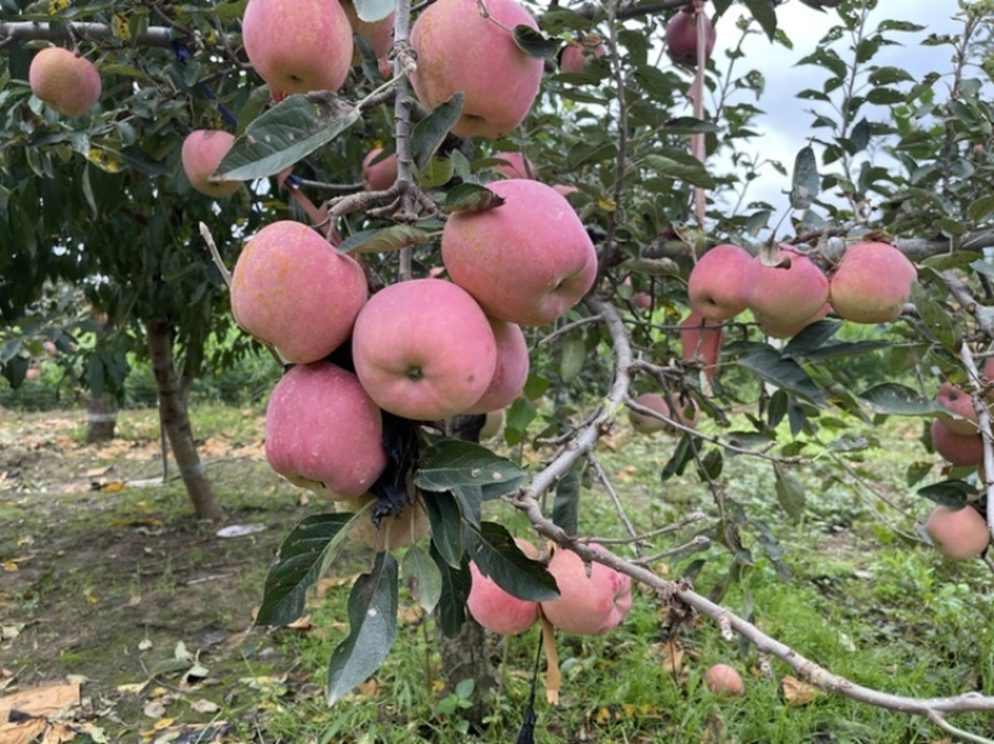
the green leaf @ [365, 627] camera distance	61.0 centimetres.
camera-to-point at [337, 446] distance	60.5 centimetres.
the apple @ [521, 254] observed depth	61.2 centimetres.
